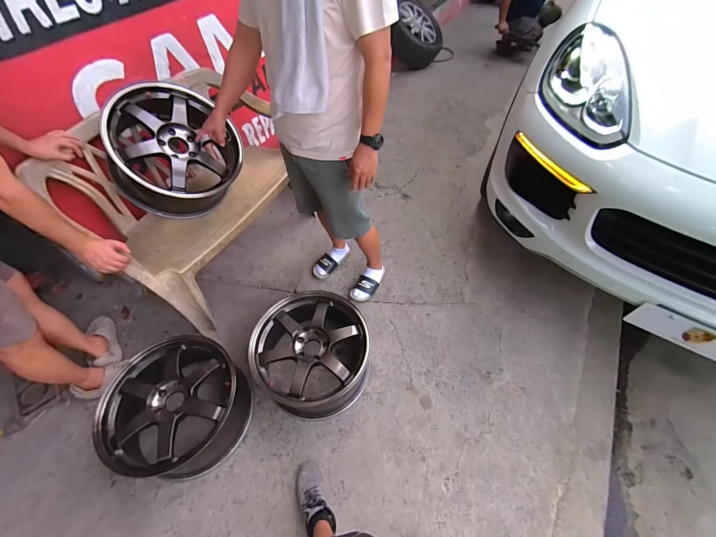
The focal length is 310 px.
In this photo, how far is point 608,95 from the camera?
1067mm

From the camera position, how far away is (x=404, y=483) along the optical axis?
3.917 ft

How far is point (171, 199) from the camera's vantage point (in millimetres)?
1427

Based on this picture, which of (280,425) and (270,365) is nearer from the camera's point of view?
(280,425)

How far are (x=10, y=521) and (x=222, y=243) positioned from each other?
130.6 cm

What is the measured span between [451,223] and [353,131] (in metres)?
1.167

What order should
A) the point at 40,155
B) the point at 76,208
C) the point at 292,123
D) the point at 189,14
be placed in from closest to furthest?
the point at 292,123 → the point at 40,155 → the point at 76,208 → the point at 189,14

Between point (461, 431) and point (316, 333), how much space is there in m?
0.730

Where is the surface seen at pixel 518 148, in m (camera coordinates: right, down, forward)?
(0.669, -0.502, 1.293)

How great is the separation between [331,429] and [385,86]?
4.269 ft

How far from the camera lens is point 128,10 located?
1340 millimetres

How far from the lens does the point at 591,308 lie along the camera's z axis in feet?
5.325

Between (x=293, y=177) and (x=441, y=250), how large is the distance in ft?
3.261

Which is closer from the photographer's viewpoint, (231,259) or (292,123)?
(292,123)

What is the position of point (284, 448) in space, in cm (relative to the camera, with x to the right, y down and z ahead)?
(-30.4, 74.4, 127.7)

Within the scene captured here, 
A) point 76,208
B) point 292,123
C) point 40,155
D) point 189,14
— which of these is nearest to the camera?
point 292,123

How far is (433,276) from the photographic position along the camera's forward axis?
5.815ft

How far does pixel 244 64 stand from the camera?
1114mm

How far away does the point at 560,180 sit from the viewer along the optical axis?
3.849ft

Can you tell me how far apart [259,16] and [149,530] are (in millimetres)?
1773

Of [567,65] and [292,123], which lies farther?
[567,65]

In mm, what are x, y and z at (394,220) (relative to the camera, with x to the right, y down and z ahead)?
(238, -318, 2042)

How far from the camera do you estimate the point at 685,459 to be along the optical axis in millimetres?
1243
